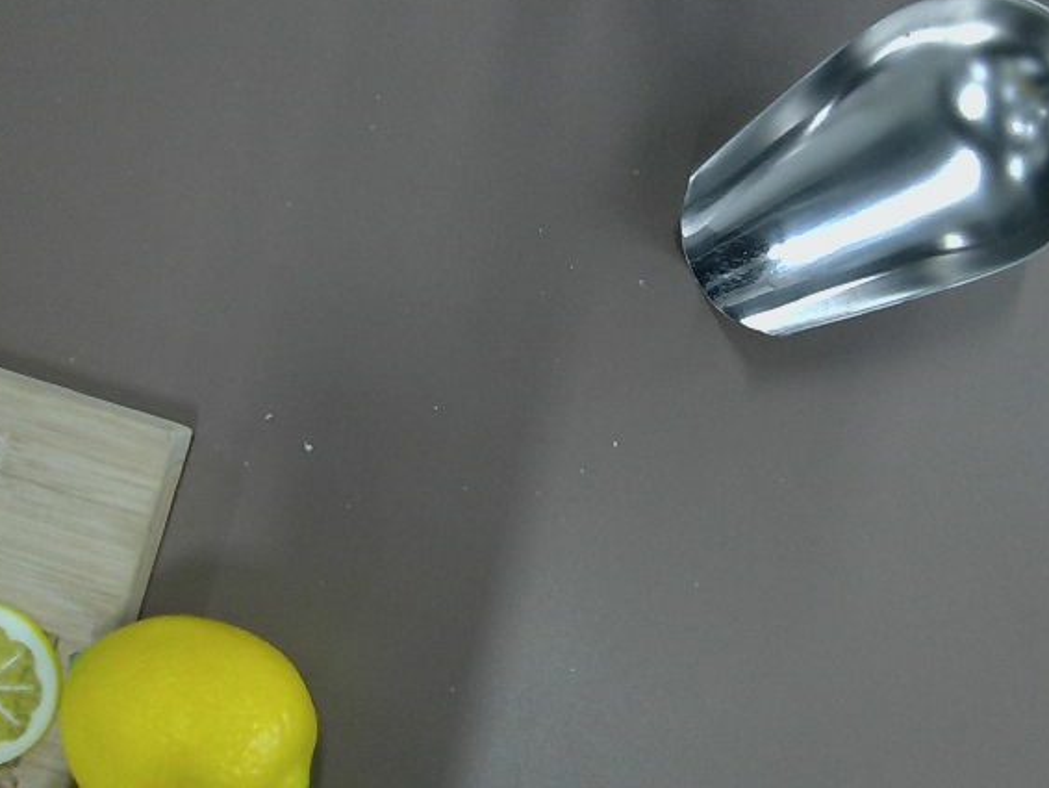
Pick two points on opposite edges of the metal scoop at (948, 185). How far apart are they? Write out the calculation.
Real span ≈ 9.7 cm
Edge pixels: (892, 15), (979, 277)
Apparent span = √((979 − 892)² + (277 − 15)²) = 276 px
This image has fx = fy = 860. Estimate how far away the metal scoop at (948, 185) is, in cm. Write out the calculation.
Depth = focal length × real span / apparent span = 860 × 9.7 / 276 = 30.2 cm
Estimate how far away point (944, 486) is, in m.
0.329
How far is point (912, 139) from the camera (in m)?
0.309
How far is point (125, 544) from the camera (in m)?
0.319
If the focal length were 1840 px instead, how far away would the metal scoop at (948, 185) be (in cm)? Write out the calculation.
Depth = focal length × real span / apparent span = 1840 × 9.7 / 276 = 64.7 cm
